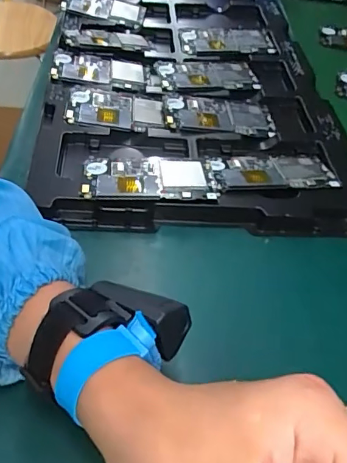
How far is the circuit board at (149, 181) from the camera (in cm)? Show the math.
Endpoints: (83, 175), (213, 180)
Physical span ≈ 12.3 cm
Span in the image = sqrt((213 - 83)^2 + (180 - 175)^2) = 130 px
Focal length ≈ 470 px
Depth = focal length * physical span / span in the image = 470 * 12.3 / 130 = 44.5 cm
